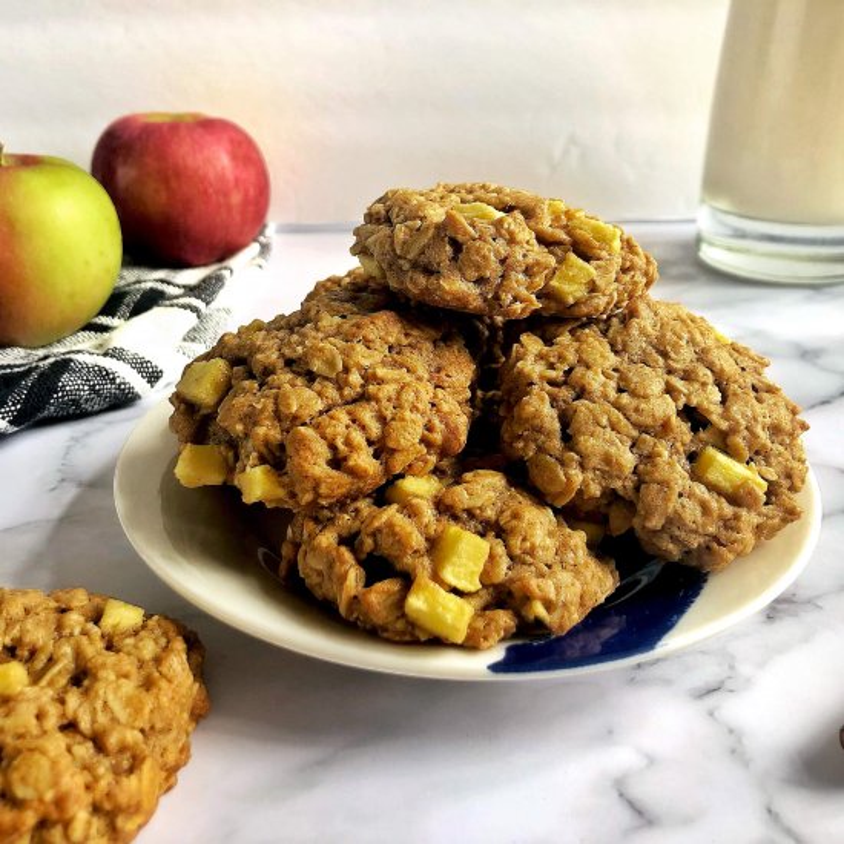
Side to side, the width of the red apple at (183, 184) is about 70mm.
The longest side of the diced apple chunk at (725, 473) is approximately 17mm.
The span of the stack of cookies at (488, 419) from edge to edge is 144mm.
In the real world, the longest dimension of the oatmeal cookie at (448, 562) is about 71mm.
